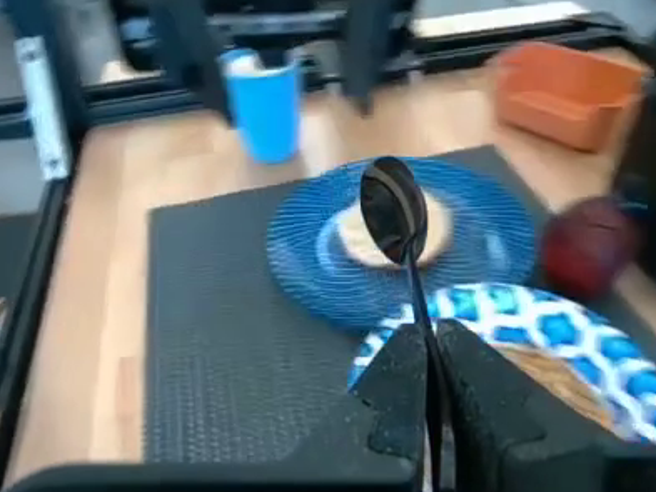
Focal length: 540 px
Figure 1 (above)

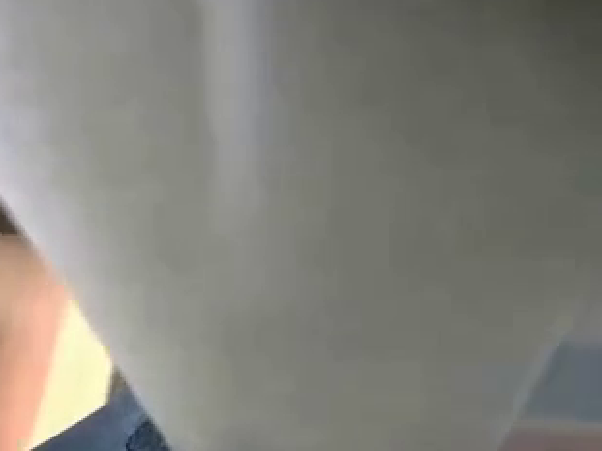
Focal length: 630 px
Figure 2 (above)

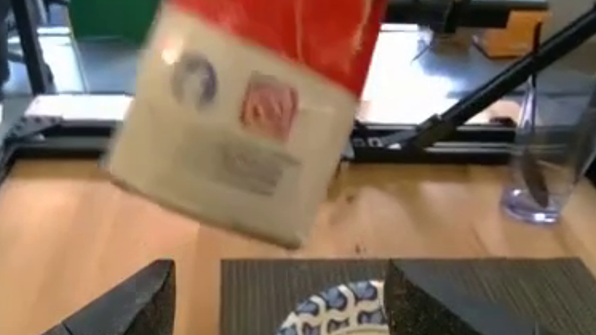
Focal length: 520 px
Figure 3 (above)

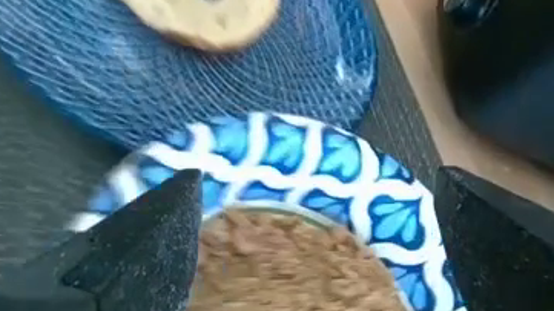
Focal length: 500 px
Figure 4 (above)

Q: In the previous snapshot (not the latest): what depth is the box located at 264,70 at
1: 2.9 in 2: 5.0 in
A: 2
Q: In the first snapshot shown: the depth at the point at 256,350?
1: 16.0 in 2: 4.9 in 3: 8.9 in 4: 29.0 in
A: 1
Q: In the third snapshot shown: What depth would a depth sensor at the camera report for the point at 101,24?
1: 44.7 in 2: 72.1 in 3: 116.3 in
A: 3
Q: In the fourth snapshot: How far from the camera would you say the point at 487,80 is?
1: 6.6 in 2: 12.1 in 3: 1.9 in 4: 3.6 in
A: 2
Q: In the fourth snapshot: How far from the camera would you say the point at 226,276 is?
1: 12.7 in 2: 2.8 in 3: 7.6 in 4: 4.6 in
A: 3
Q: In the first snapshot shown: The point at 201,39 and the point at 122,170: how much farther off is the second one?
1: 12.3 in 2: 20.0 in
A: 1
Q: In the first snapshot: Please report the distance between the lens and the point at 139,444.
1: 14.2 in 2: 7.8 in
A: 1
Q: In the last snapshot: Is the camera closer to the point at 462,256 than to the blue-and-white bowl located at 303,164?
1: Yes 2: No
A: 1
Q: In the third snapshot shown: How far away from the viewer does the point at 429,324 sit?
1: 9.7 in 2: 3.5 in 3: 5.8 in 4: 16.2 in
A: 2
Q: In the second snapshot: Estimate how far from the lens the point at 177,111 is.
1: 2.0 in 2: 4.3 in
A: 1
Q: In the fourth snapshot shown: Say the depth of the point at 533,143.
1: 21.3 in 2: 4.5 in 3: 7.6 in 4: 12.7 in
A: 4
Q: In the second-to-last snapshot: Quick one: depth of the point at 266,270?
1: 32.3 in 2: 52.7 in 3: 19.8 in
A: 3
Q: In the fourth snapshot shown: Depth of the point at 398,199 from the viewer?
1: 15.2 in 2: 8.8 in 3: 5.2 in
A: 2
